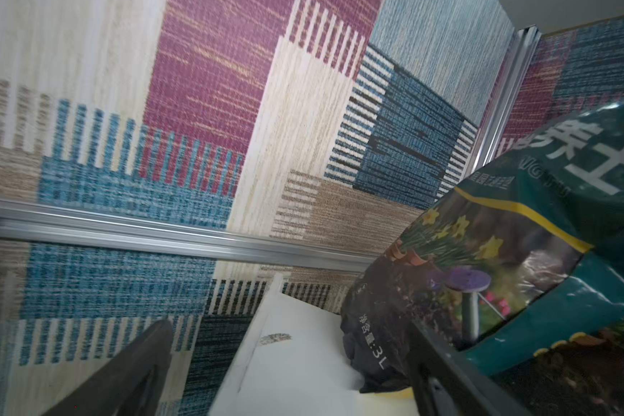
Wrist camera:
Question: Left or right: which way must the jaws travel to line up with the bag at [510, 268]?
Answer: right

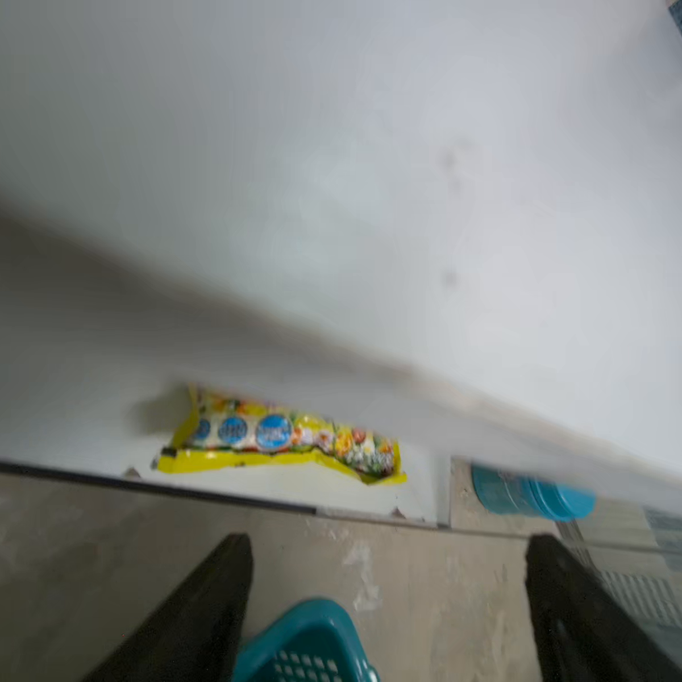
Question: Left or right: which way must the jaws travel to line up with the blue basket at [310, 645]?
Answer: left

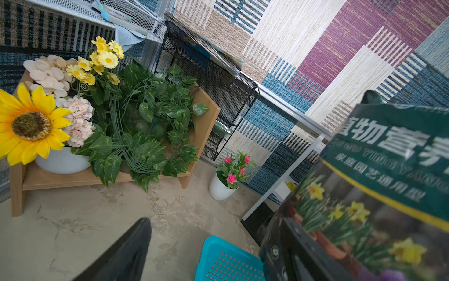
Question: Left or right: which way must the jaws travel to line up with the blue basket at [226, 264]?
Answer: right

